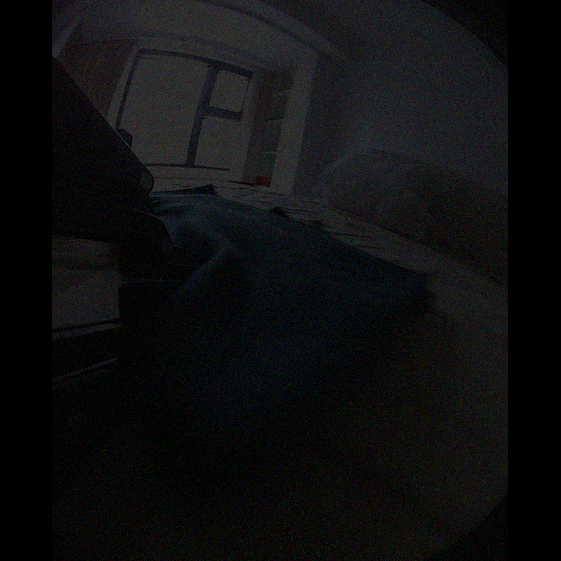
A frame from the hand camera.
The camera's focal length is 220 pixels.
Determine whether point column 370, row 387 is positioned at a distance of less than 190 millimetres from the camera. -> Yep.
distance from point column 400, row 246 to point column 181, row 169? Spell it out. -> Two thousand four hundred three millimetres.
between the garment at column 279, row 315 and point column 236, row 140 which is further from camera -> Point column 236, row 140.
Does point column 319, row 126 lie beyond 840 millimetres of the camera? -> Yep.
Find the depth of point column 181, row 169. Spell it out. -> Two thousand one hundred twenty millimetres.
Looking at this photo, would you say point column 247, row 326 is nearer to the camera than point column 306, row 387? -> Nope.
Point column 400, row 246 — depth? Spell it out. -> Five hundred twenty-seven millimetres.
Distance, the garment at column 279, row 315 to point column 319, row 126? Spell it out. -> Two thousand five hundred five millimetres.
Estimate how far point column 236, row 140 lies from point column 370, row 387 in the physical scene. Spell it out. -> Two thousand nine hundred thirty-eight millimetres.
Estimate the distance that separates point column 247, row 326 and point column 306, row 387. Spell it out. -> Forty millimetres.
